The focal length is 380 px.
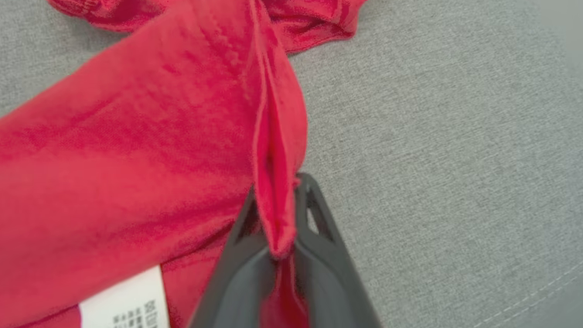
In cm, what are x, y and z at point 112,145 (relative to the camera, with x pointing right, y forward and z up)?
(-6.6, 13.7, 0.7)

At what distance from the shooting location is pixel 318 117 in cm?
20.1

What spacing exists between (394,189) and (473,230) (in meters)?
0.045

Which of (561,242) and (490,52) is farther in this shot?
(490,52)

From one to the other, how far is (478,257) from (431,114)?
0.077 m

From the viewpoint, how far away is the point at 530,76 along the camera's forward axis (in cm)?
23.5

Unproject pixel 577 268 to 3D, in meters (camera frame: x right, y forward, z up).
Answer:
(0.147, 0.203, -0.054)

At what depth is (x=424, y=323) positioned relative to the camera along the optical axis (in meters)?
0.183

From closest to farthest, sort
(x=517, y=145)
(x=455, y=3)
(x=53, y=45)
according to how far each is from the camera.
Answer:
(x=53, y=45), (x=517, y=145), (x=455, y=3)

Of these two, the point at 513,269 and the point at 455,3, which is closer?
the point at 513,269

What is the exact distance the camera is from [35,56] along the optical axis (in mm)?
186

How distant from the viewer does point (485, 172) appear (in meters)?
0.209

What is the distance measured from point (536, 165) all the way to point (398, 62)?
94mm

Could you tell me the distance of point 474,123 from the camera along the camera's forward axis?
8.54 inches

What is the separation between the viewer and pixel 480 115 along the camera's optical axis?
219 millimetres

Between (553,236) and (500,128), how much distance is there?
0.062 meters

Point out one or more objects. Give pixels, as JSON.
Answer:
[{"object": "garment", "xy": [83, 186]}]

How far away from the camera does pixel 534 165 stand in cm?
21.6
